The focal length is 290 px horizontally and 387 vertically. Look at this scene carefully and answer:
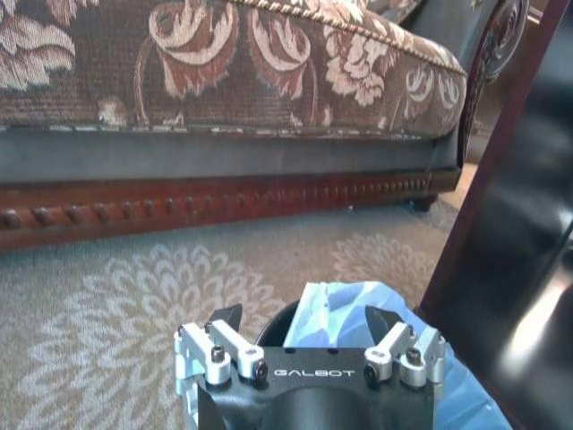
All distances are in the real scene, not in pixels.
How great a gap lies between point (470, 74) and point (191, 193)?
0.98 m

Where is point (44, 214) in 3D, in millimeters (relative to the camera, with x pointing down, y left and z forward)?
(-4, 402, 471)

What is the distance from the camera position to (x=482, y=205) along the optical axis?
21.05 inches

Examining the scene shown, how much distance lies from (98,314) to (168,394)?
18.4 cm

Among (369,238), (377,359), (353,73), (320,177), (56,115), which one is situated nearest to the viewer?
(377,359)

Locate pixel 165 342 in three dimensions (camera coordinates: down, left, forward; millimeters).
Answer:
(166, 224, 516)

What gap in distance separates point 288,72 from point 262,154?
0.579 ft

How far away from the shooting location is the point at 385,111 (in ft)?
2.36

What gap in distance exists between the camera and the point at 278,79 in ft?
1.75

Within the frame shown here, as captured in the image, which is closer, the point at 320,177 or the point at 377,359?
the point at 377,359

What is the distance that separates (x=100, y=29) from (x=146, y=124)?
0.11 m

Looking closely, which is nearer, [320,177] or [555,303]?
[555,303]

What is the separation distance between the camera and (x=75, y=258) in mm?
597

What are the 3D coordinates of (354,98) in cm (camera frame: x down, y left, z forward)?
(-19.9, -14.3, 65.0)

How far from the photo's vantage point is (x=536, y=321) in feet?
1.57

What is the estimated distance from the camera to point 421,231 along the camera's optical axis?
1.14 meters

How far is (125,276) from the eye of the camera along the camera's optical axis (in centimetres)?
59.9

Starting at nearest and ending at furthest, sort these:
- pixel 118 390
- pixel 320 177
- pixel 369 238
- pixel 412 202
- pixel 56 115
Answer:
pixel 56 115, pixel 118 390, pixel 320 177, pixel 369 238, pixel 412 202

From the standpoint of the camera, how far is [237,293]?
0.65 meters

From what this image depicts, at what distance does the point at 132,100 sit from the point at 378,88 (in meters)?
0.52

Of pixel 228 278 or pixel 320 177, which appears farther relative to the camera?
pixel 320 177

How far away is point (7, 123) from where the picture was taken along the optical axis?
1.189 ft

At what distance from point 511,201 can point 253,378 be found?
0.55 metres
